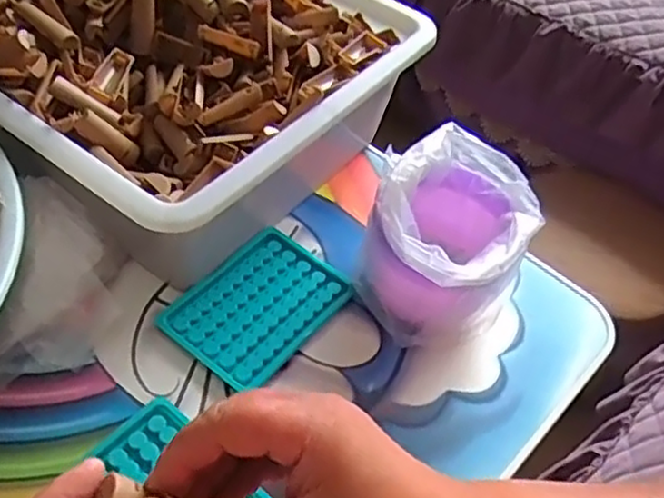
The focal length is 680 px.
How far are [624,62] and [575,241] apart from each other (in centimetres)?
26.1

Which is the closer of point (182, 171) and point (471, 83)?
point (182, 171)

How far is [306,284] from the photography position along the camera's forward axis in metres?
0.540

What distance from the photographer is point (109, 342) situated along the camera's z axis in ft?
1.609

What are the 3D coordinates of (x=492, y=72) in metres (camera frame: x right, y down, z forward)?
(0.257, -0.283, 1.089)

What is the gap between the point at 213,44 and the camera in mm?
523

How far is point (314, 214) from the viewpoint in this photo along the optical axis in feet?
1.958

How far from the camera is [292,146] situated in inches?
18.75

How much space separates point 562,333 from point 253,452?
336 mm

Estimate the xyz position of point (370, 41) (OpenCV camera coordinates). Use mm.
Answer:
(32, -176, 578)

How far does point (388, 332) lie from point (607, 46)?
2.174 ft

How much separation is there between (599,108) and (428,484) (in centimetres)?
88.2

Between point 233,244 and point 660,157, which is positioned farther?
point 660,157

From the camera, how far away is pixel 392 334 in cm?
51.0

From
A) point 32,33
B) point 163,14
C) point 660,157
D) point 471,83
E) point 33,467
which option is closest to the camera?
point 33,467

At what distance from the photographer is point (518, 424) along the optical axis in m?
0.484

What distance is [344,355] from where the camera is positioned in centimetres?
50.7

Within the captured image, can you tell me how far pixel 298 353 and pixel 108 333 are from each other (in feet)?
0.455

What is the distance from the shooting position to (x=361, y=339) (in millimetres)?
518

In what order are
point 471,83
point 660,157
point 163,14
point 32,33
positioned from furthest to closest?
point 471,83 > point 660,157 > point 163,14 > point 32,33

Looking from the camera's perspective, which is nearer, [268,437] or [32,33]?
[268,437]

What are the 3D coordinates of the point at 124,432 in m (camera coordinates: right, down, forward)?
(-0.136, 0.120, 0.446)

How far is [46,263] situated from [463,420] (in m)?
0.315
